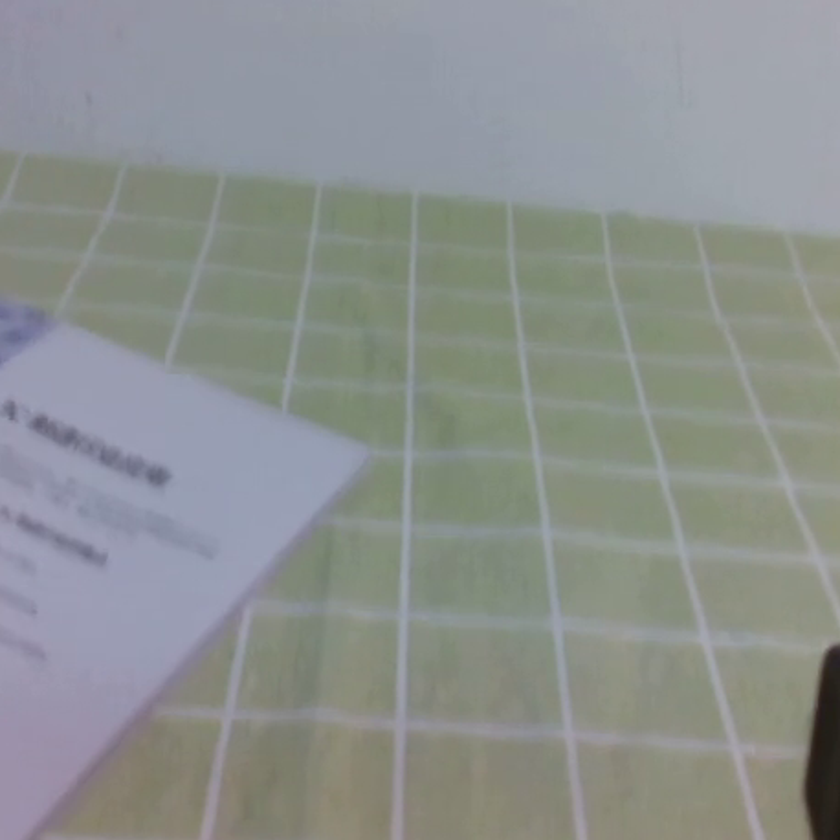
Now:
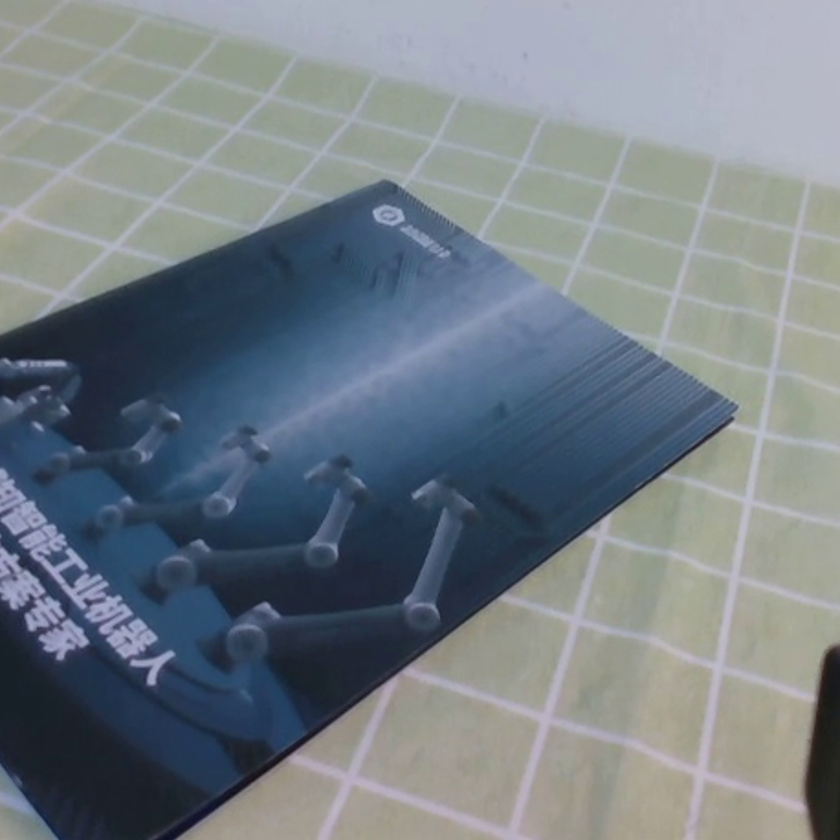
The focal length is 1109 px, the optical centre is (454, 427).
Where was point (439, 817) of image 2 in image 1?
out of view
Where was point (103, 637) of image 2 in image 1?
out of view
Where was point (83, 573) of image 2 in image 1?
out of view
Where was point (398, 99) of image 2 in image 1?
out of view
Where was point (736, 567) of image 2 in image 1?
[404, 603]
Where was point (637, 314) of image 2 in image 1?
[258, 354]
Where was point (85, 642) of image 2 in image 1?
out of view
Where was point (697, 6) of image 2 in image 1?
[260, 25]
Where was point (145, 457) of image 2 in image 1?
out of view
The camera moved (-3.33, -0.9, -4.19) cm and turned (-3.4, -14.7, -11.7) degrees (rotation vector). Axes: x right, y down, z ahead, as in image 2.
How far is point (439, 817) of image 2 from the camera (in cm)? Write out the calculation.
Same point in image 1: out of view, so can't triangulate
Depth by eye ≈ 30.3 cm
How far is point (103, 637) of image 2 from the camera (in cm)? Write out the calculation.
Same point in image 1: out of view, so can't triangulate
Depth by eye ≈ 32.9 cm
